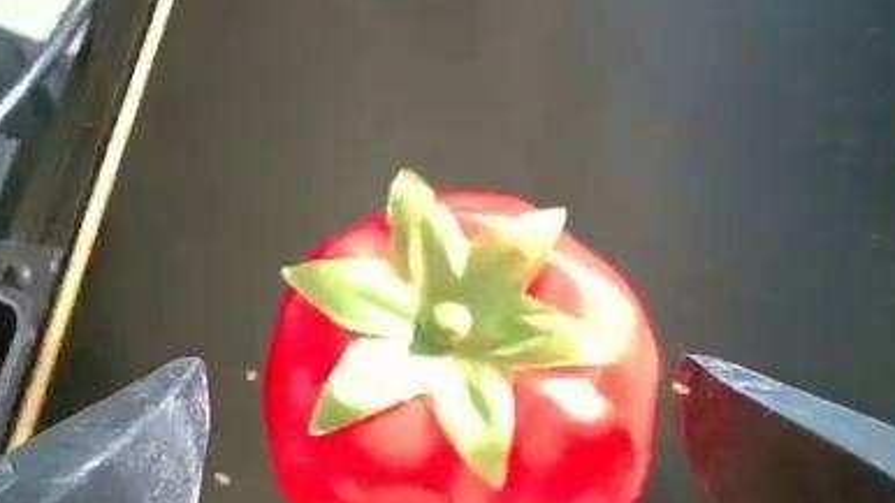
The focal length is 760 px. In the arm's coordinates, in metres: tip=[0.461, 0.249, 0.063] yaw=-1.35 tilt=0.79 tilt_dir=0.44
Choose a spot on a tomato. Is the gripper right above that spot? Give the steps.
Tomato: at (467, 399)
Where the gripper would land: (458, 389)
Error right in the picture ≈ 0.002 m
Error up in the picture ≈ -0.002 m
Picture right, in the arm's axes = (cos(yaw), sin(yaw)) = (cos(-1.35), sin(-1.35)) = (0.219, -0.976)
Picture up, in the arm's axes = (-sin(yaw), cos(yaw)) = (0.976, 0.219)
Move = error right · picture right + error up · picture up = 0.002 · (0.219, -0.976) + (-0.002) · (0.976, 0.219) = (-0.002, -0.002) m
New position = tip + move = (0.461, 0.249) + (-0.002, -0.002) = (0.459, 0.247) m
Length of the move = √((-0.002)² + (-0.002)²) = 0.003 m
Lined up (within 0.02 m)? 0.003 < 0.02, so yes
